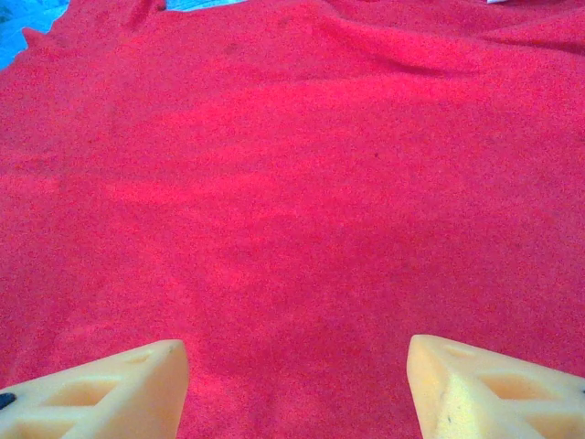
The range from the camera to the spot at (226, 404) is 17cm.
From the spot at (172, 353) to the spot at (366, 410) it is 11cm.
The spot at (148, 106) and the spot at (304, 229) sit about 19cm from each other.
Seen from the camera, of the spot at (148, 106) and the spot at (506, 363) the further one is the spot at (148, 106).
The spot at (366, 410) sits 15cm from the camera.
